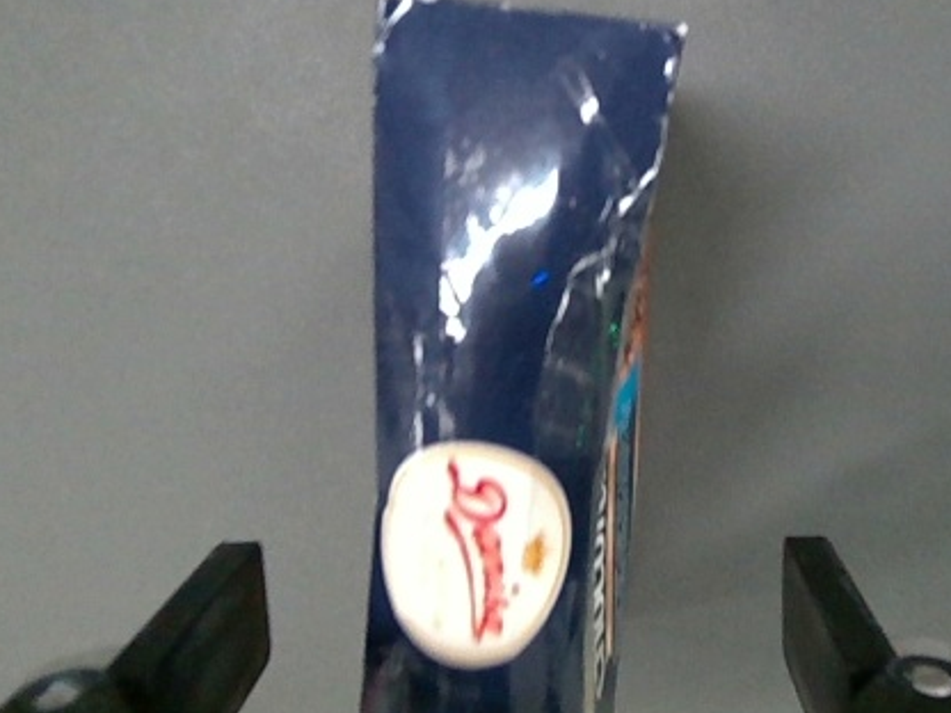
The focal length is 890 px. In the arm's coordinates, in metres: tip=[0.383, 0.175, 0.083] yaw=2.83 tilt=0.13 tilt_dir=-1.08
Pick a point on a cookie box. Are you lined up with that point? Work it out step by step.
Cookie box: pixel (513, 380)
Where the gripper would land: (516, 540)
Offset right in the image ≈ 0.007 m
Offset up in the image ≈ 0.039 m
Image right, in the arm's axes = (cos(yaw), sin(yaw)) = (cos(2.83), sin(2.83)) = (-0.952, 0.307)
Image up, in the arm's axes = (-sin(yaw), cos(yaw)) = (-0.307, -0.952)
Move = offset right × image right + offset up × image up = 0.007 × (-0.952, 0.307) + 0.039 × (-0.307, -0.952) = (-0.019, -0.035) m
New position = tip + move = (0.383, 0.175) + (-0.019, -0.035) = (0.364, 0.140) m
Distance to move = √((-0.019)² + (-0.035)²) = 0.040 m
Lined up (within 0.02 m)? 0.040 ≥ 0.02, so no
